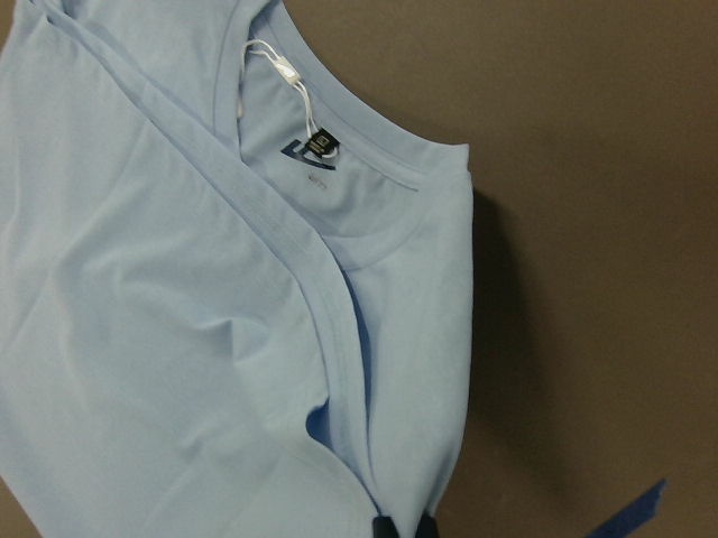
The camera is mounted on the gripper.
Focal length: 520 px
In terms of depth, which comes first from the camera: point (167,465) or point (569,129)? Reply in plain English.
Between point (569,129) and point (167,465), the nearer to the camera turns out to be point (569,129).

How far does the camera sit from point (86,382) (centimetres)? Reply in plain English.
The depth at point (86,382) is 36.8 centimetres.

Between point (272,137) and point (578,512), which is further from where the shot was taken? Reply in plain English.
When point (578,512) and point (272,137) are compared by camera distance, the farther is point (272,137).

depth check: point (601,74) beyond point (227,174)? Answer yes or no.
no

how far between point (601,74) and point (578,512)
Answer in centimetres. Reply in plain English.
The 3D distance between point (601,74) and point (578,512) comes to 21.3 centimetres.

